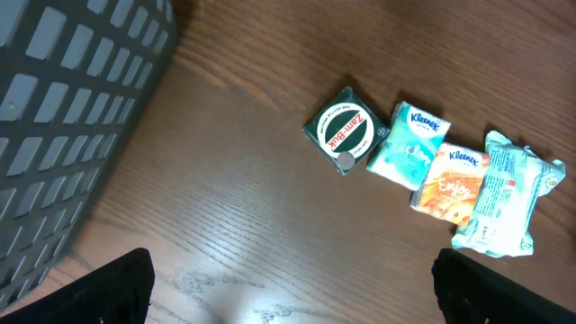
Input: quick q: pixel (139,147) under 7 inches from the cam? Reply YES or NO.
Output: NO
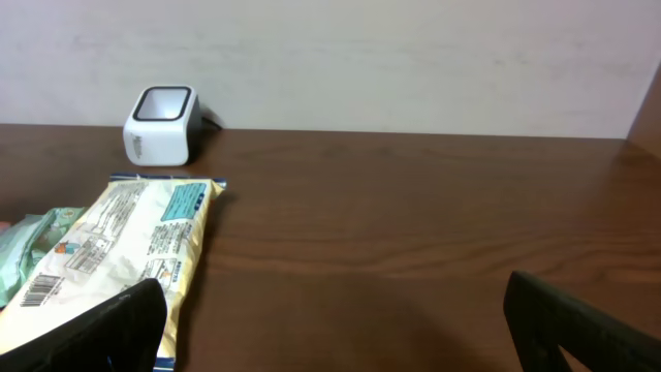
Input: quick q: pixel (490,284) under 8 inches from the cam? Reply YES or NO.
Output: NO
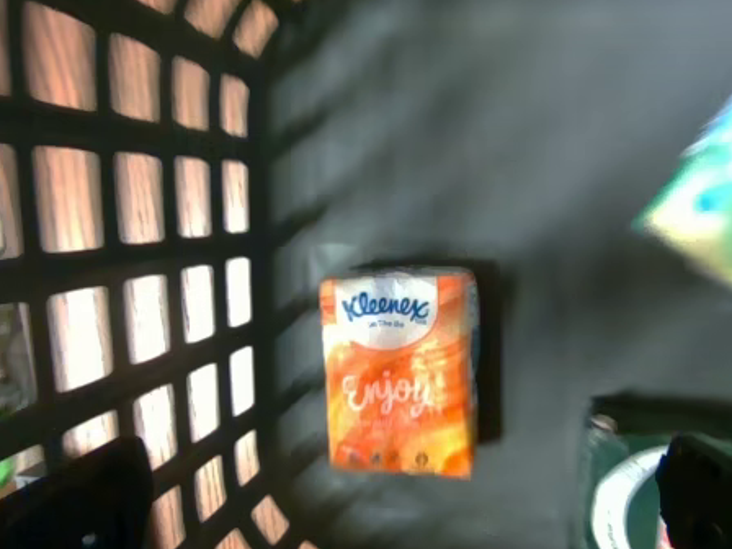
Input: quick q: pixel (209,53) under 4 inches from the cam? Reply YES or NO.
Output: NO
